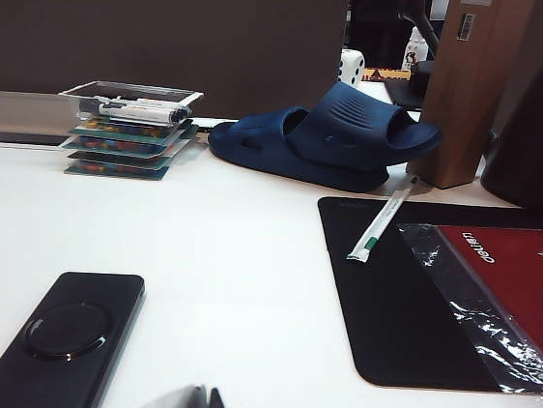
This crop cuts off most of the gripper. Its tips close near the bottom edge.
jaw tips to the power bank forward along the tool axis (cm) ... 13.1
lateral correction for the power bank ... left
